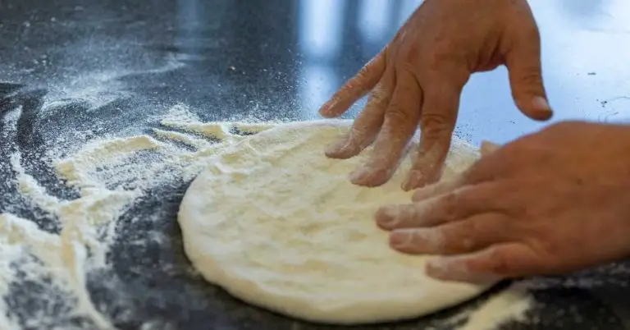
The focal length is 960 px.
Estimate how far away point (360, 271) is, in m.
0.687
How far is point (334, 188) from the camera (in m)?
0.771
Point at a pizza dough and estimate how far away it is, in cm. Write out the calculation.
Position in the image: (308, 231)
Endpoints: (190, 187), (478, 293)
Size in the image = √((478 − 190)² + (293 − 187)²) = 307 px
Actual size ≈ 23.0 cm
Depth = focal length × actual size ÷ size in the image = 960 × 23.0 ÷ 307 = 71.9 cm
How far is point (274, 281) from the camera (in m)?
0.680
